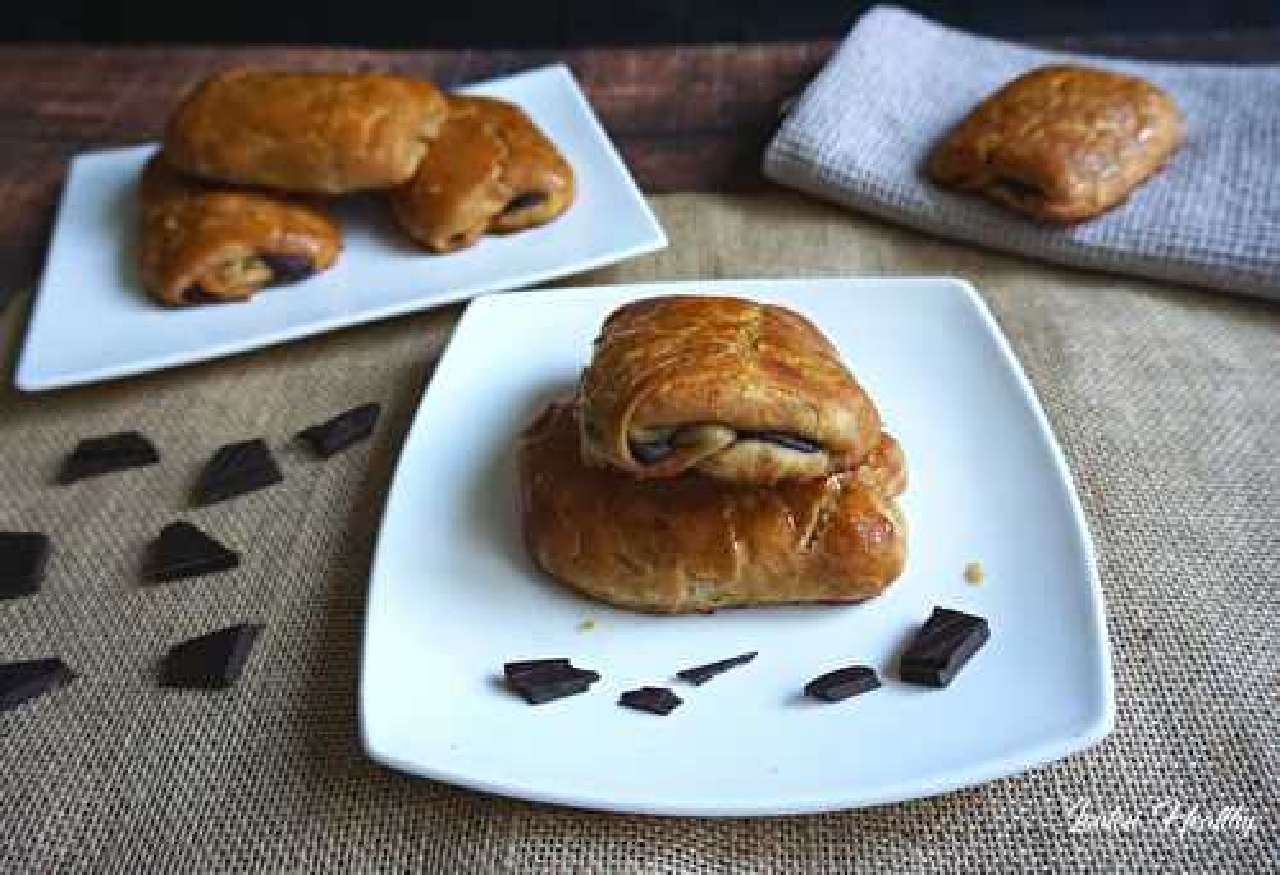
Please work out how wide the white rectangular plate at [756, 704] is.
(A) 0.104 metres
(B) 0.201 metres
B
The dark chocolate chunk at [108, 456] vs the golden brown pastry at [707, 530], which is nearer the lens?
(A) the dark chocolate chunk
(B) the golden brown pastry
B
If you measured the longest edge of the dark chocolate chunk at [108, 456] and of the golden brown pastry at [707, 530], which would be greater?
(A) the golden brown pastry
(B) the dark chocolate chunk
A
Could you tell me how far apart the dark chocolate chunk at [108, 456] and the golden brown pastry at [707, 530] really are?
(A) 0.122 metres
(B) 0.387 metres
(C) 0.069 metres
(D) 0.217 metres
D
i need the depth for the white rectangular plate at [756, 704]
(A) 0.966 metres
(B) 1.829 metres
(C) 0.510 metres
C
